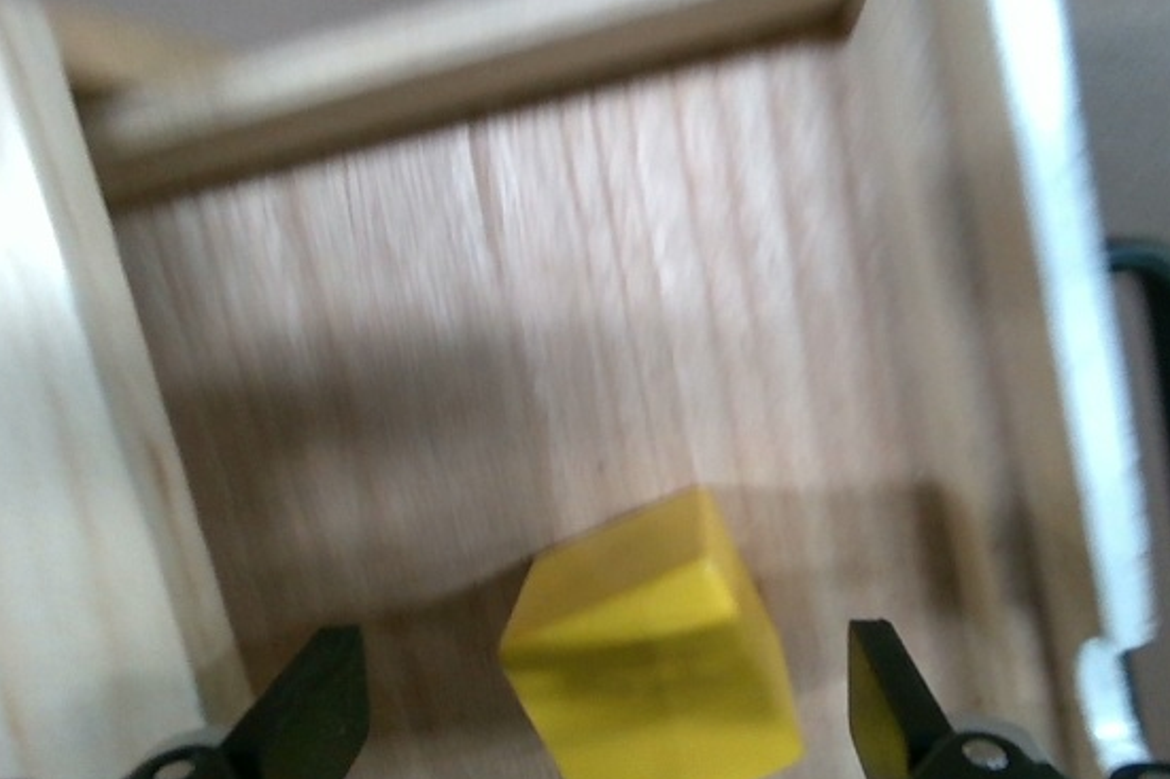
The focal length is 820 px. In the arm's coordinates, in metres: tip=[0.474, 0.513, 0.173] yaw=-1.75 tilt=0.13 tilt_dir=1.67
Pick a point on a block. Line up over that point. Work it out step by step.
Block: at (640, 646)
Spot straight below the gripper: (607, 633)
Offset right in the picture ≈ 0.007 m
Offset up in the picture ≈ -0.003 m
Picture right, in the arm's axes = (cos(yaw), sin(yaw)) = (cos(-1.75), sin(-1.75)) = (-0.178, -0.984)
Picture up, in the arm's axes = (-sin(yaw), cos(yaw)) = (0.984, -0.178)
Move = offset right * picture right + offset up * picture up = 0.007 * (-0.178, -0.984) + (-0.003) * (0.984, -0.178) = (-0.004, -0.006) m
Goal = tip + move = (0.474, 0.513) + (-0.004, -0.006) = (0.470, 0.507) m
Distance to move = sqrt((-0.004)^2 + (-0.006)^2) = 0.007 m
Already lined up (within 0.02 m)? 0.007 < 0.02, so yes
